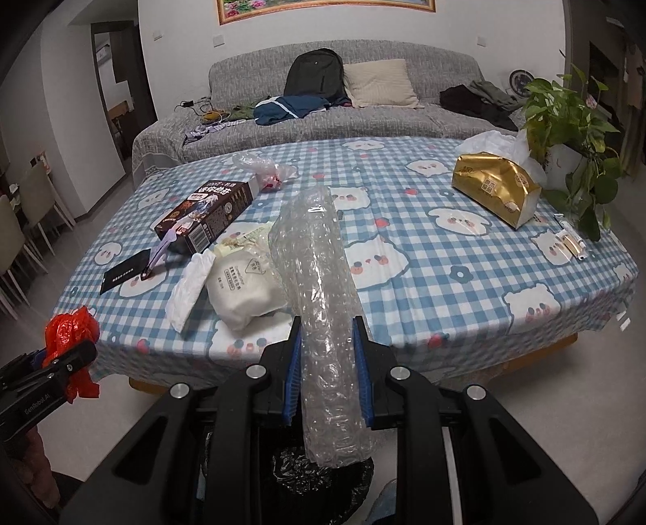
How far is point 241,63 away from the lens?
1.23 meters

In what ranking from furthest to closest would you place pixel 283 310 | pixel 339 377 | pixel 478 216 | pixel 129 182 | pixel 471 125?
1. pixel 129 182
2. pixel 471 125
3. pixel 478 216
4. pixel 283 310
5. pixel 339 377

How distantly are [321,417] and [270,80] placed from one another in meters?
1.75

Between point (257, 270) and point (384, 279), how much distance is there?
0.467ft

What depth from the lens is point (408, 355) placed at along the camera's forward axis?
0.24m

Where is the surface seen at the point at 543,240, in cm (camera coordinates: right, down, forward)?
(37.4, -3.7, 30.3)

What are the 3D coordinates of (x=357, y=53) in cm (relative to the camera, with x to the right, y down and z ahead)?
(20.7, -134.9, 119.7)

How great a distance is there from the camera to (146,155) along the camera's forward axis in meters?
0.98

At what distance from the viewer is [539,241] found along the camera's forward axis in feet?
0.99

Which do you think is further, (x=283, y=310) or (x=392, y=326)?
(x=283, y=310)

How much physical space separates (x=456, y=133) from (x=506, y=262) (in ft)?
3.24

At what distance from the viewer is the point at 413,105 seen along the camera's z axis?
1.19 meters

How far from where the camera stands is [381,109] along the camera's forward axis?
112.6cm

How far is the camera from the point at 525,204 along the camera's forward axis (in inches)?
11.63

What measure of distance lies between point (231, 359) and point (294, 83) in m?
1.57

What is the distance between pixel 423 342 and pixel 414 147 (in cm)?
53.3

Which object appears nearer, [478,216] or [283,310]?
[283,310]

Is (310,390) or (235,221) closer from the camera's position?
(310,390)

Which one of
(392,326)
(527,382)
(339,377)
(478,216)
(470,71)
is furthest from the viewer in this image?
(470,71)

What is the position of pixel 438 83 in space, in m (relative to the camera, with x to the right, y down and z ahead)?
(0.764, -1.202, 1.238)

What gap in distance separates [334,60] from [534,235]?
4.936 ft

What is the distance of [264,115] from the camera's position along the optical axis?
111.1 cm

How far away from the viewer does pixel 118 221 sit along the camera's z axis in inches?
18.70
